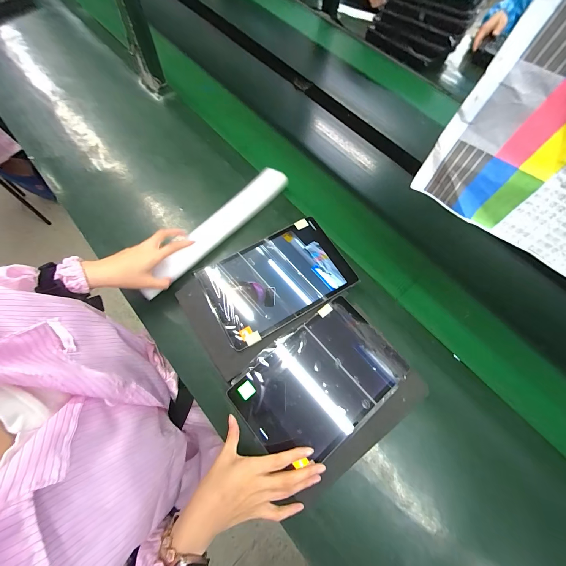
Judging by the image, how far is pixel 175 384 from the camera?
1.575 feet

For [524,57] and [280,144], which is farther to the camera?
[280,144]

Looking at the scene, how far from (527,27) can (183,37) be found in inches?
38.10

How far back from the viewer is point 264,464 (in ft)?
1.117

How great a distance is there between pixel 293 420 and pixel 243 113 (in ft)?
2.310

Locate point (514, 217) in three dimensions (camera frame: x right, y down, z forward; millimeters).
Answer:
(228, -65, 259)

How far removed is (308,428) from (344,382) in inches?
3.44

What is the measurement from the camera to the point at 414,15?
2.492 feet

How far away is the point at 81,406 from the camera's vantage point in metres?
0.231

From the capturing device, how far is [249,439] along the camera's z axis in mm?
398

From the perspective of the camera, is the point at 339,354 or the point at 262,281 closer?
the point at 339,354

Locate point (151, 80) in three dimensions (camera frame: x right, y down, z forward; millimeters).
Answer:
(-317, -487, 633)

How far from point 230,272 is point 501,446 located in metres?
0.518

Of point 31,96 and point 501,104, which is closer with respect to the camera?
point 501,104

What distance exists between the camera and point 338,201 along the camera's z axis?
0.630 m

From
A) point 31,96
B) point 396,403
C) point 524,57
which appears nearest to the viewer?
point 524,57

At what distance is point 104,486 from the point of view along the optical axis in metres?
0.227

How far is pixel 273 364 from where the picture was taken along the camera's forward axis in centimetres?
43.2

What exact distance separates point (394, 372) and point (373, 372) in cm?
3.3

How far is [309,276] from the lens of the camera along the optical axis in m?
0.489

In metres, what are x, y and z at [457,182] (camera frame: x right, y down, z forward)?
(0.175, -0.101, 0.264)

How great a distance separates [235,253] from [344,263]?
0.679 ft

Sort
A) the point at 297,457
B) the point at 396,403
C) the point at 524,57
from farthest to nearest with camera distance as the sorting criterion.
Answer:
the point at 396,403 → the point at 297,457 → the point at 524,57
